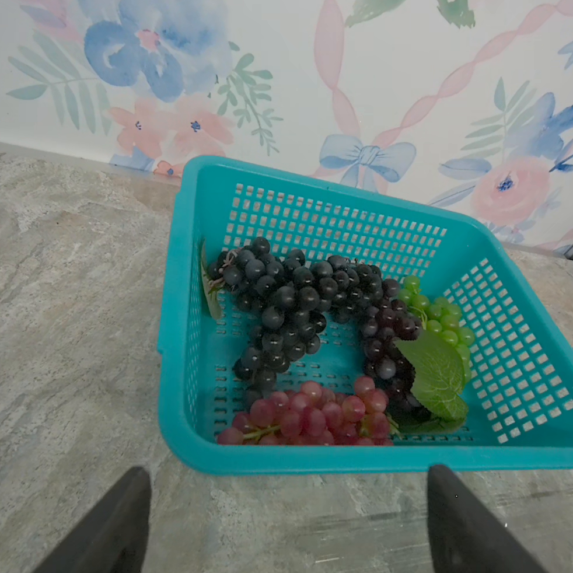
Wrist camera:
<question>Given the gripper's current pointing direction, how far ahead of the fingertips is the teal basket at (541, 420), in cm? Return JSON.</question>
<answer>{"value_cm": 19.1}</answer>
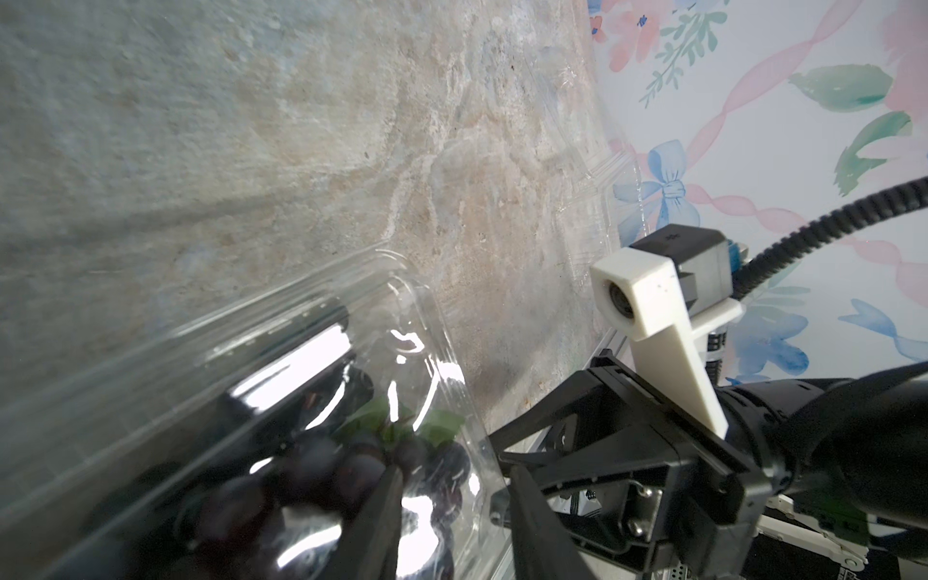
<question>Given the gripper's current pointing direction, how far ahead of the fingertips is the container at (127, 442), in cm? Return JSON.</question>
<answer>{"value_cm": 1.2}</answer>
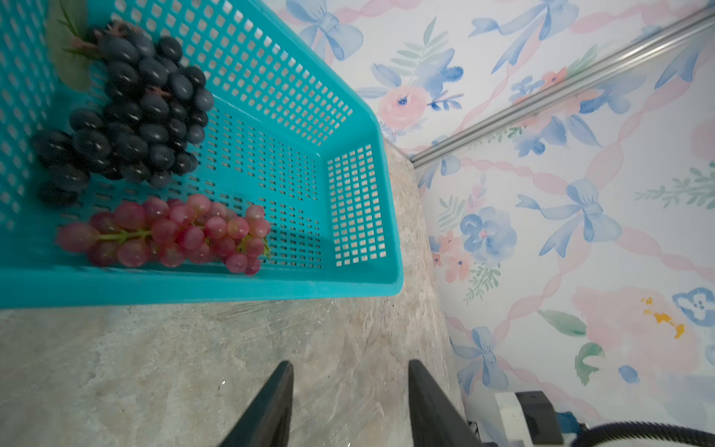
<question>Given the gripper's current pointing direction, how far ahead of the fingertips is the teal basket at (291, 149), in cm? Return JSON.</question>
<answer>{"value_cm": 31.6}</answer>
